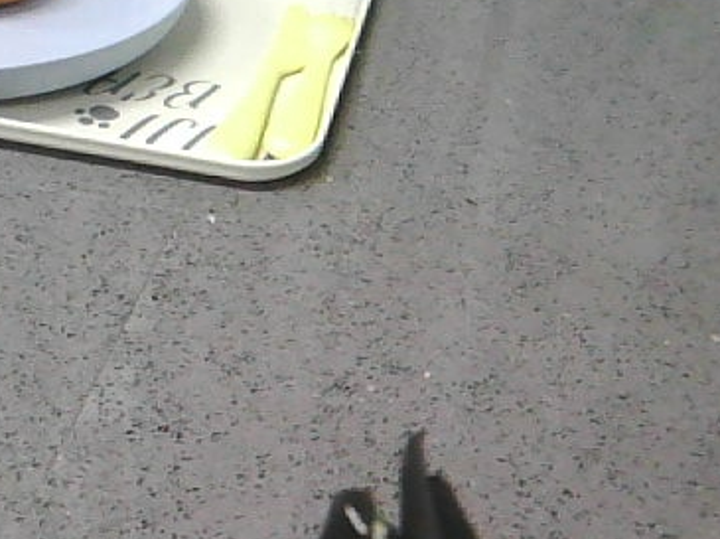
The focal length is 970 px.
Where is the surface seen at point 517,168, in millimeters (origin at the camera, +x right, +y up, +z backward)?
(75, 48, -463)

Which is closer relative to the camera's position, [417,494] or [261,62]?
[417,494]

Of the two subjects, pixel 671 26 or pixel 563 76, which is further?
pixel 671 26

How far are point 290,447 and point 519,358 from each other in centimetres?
9.7

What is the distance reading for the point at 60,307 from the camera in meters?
0.358

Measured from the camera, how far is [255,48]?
529 millimetres

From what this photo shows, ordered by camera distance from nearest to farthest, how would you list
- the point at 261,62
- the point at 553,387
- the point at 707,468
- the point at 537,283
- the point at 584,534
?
the point at 584,534, the point at 707,468, the point at 553,387, the point at 537,283, the point at 261,62

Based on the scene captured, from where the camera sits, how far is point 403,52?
54.6cm

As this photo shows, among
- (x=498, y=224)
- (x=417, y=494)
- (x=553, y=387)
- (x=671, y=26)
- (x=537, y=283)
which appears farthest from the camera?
(x=671, y=26)

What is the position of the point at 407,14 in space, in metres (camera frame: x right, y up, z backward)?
(0.028, 0.151, -0.582)

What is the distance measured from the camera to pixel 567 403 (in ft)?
1.137

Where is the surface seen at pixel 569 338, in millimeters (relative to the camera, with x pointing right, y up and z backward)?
(81, -27, -374)

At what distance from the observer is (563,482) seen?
319mm

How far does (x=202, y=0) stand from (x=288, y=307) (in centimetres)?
26.7

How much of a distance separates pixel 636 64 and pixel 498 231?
0.645ft

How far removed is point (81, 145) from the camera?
16.78 inches

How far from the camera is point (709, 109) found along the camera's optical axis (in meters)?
0.526

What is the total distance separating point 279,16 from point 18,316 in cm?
27.2

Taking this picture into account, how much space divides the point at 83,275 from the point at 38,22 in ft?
0.709

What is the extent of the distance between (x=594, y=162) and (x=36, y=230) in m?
0.260

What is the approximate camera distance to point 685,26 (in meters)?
0.606

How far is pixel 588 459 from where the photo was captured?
328 millimetres

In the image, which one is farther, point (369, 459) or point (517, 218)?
point (517, 218)
